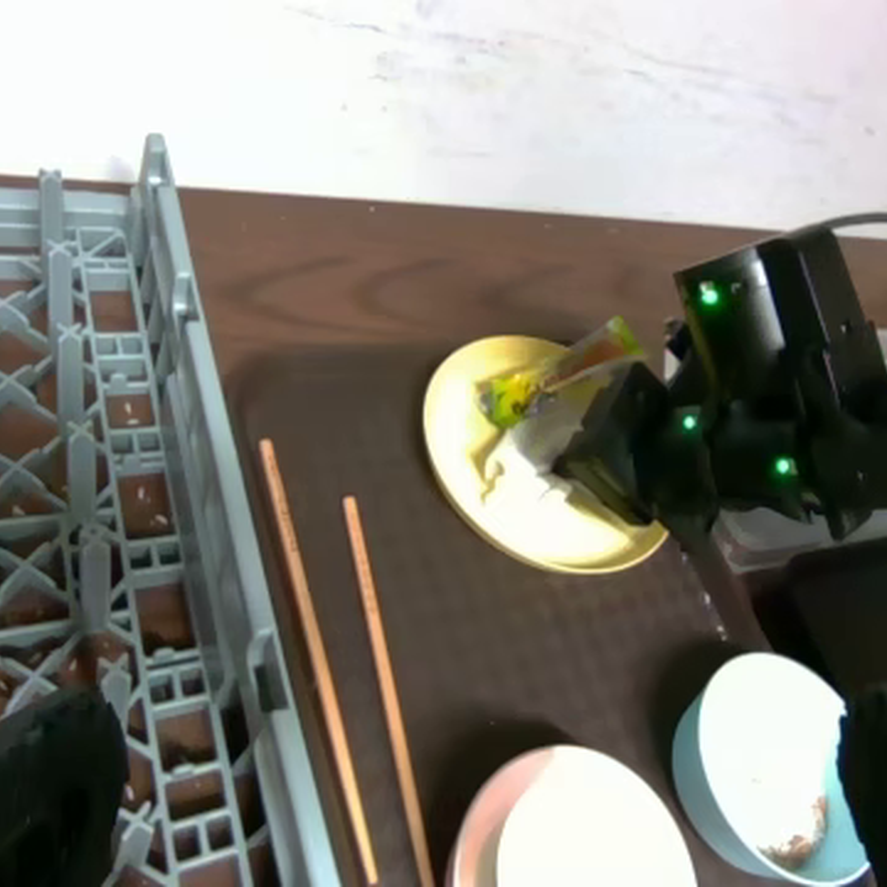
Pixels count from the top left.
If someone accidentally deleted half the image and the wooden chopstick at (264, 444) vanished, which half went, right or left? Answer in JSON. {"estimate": "left"}
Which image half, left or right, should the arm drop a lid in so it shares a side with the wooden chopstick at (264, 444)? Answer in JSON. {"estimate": "left"}
